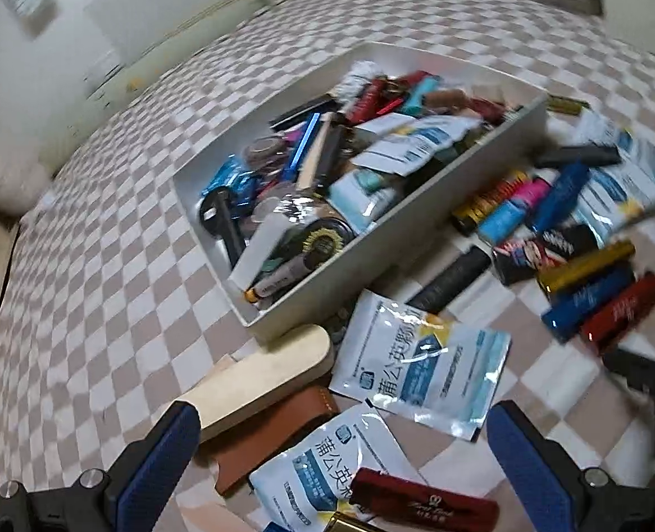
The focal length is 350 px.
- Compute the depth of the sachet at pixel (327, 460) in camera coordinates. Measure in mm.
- 177 mm
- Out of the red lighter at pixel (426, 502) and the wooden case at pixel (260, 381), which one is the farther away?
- The wooden case
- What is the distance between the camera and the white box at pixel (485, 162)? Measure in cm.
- 22.9 cm
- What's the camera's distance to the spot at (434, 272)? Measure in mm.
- 234 mm
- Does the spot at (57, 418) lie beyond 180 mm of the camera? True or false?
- True
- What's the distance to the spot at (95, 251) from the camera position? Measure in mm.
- 444 mm
